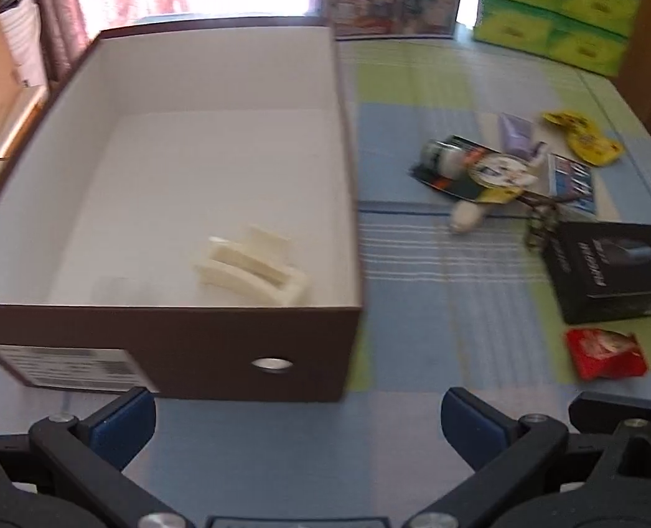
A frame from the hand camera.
nearest pick (pixel 435,204, pixel 309,438):
pixel 309,438
further back: pixel 462,201 or pixel 5,359:
pixel 462,201
pixel 73,224 range from camera (mm):
385
pixel 361,499 distance to camera (mm):
263
pixel 612,348 observed depth (mm):
306
